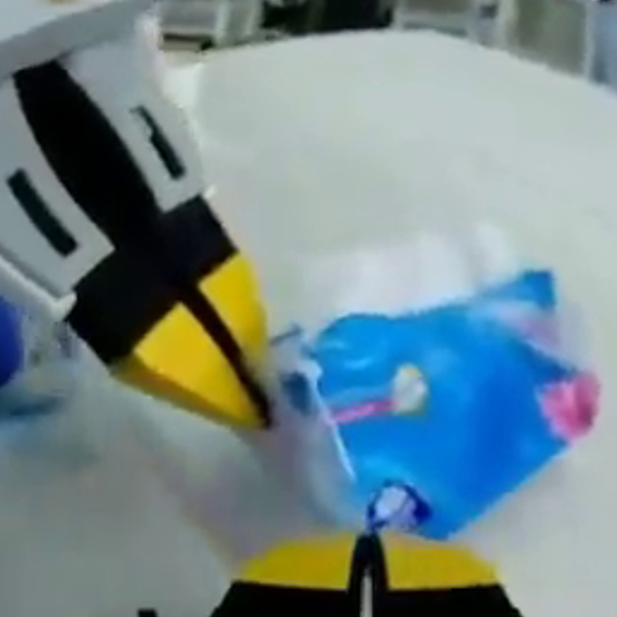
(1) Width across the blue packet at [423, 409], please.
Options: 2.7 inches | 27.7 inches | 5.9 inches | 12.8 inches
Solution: 2.7 inches
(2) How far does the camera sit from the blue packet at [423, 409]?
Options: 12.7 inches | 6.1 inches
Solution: 6.1 inches
